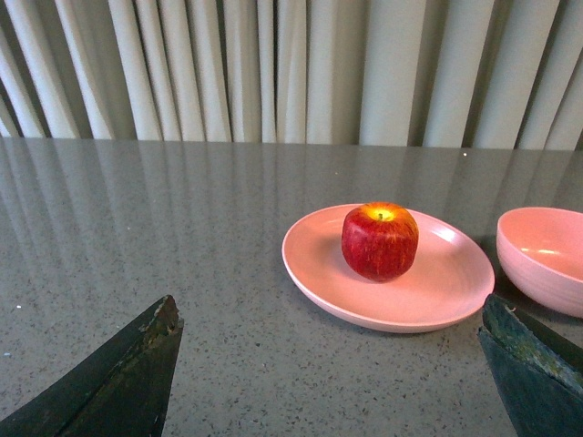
Question: how wide is the apple at (379, 229), more than 0.05 m?
Answer: yep

Question: Need depth of the bowl at (539, 240) from the camera. (Unit: metres) Leave out the unit.
Answer: 0.373

Question: What's the camera depth reading for the plate at (446, 286) in metres? Leave out the unit.
Answer: 0.334

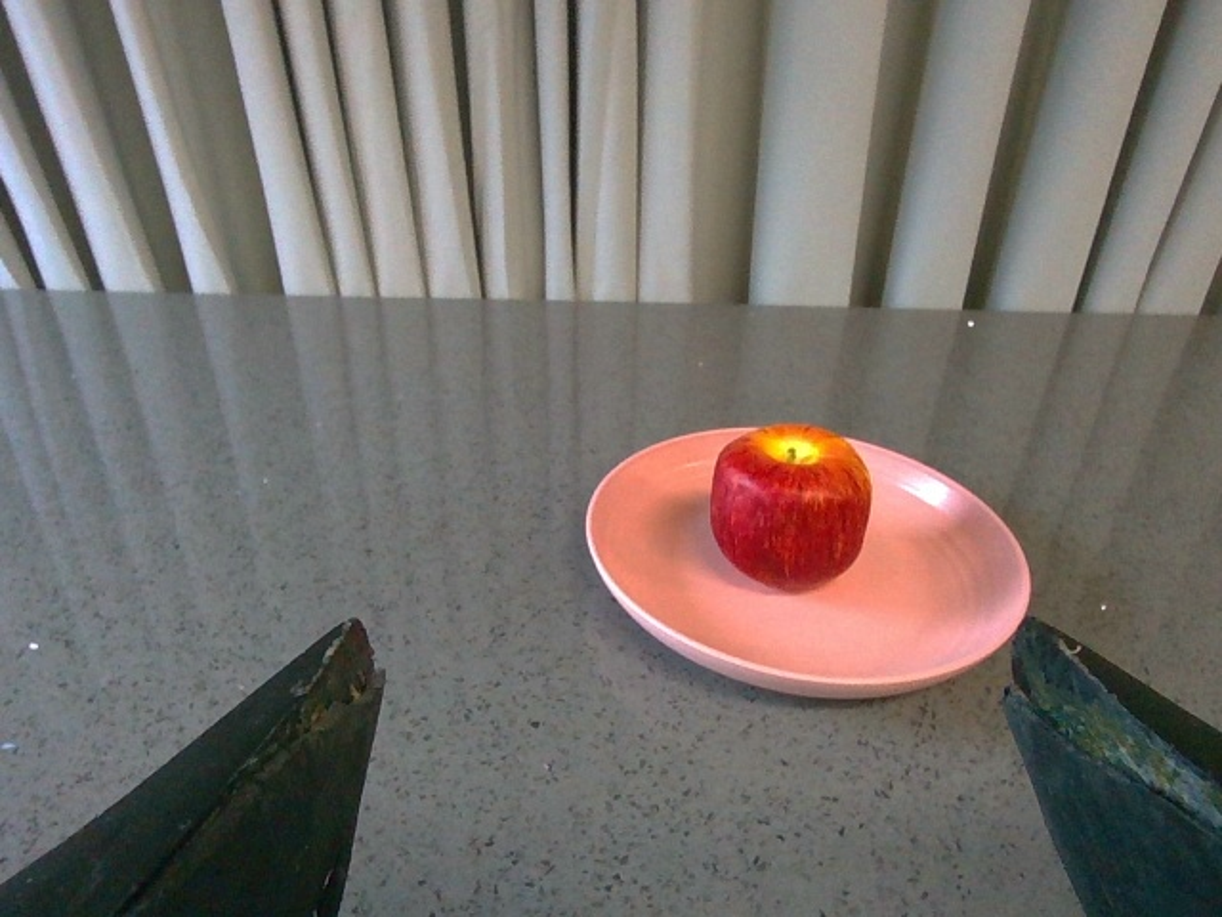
Question: Need depth of the apple at (791, 495) from the camera. (Unit: metres) Leave out the unit.
Answer: 0.303

Question: What's the camera depth reading for the plate at (936, 593) in metres? Leave out the unit.
Answer: 0.335

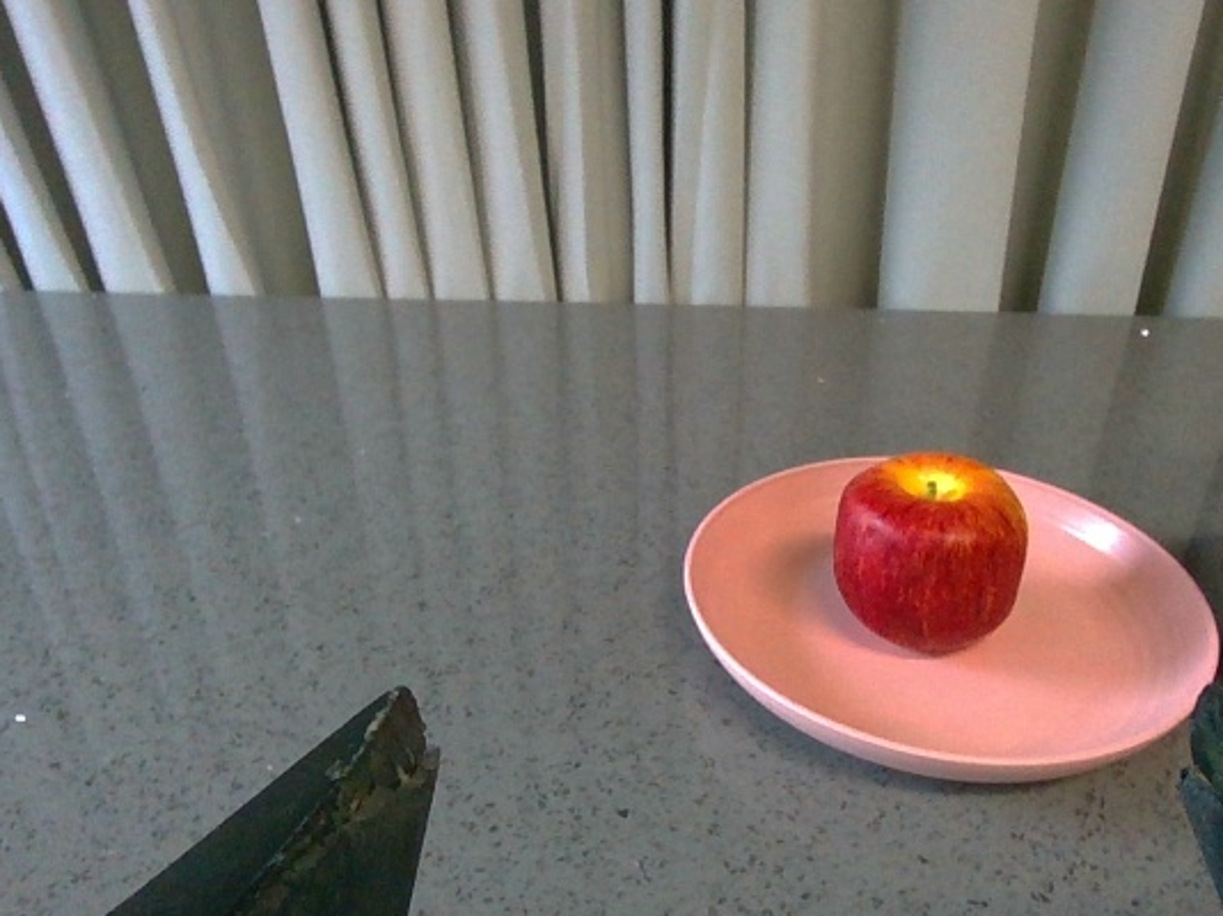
Question: Need depth of the apple at (930, 534) from the camera. (Unit: metres) Leave out the unit.
Answer: 0.303

Question: What's the camera depth reading for the plate at (1100, 660) in metres? Leave out the unit.
Answer: 0.335

